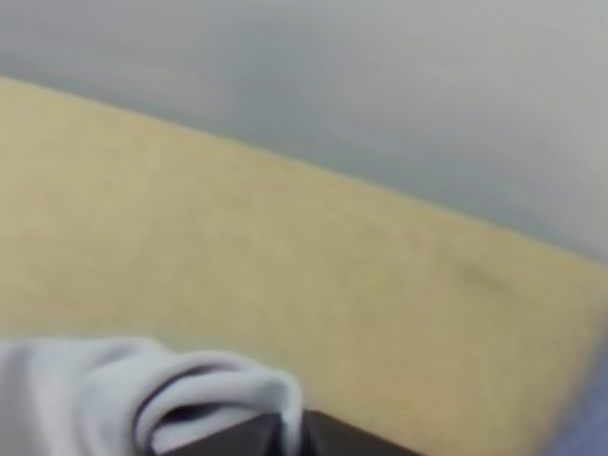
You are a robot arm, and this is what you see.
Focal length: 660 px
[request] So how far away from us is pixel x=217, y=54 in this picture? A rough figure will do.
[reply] about 40 centimeters
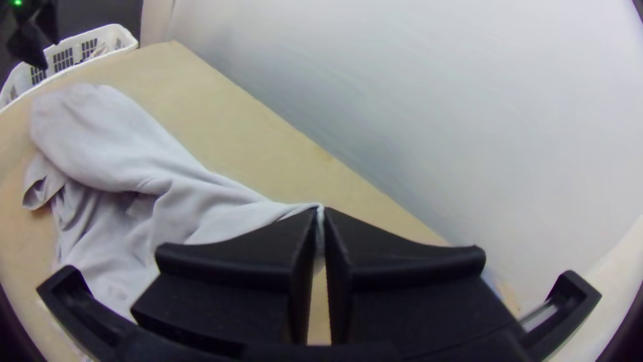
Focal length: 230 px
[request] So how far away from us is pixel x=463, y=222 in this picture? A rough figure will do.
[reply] about 47 centimeters
